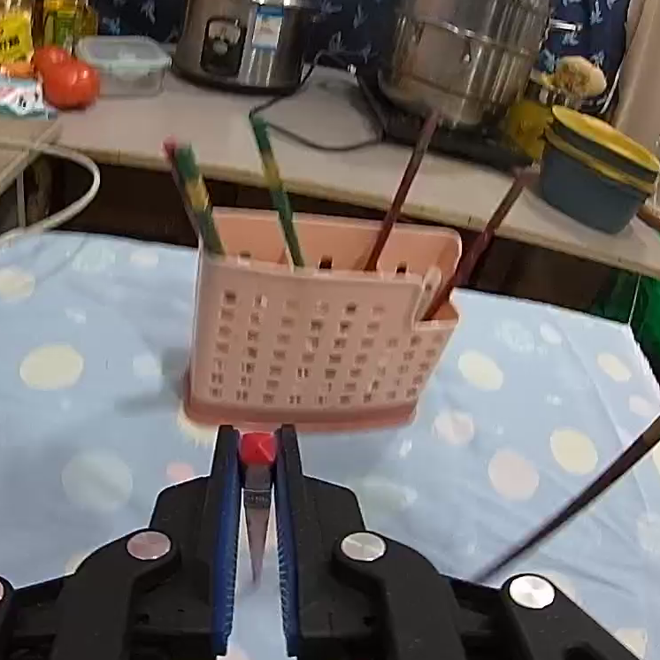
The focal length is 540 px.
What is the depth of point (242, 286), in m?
0.320
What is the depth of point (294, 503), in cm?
9.1
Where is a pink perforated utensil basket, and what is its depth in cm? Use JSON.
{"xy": [326, 344], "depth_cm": 35.2}
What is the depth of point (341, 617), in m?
0.067
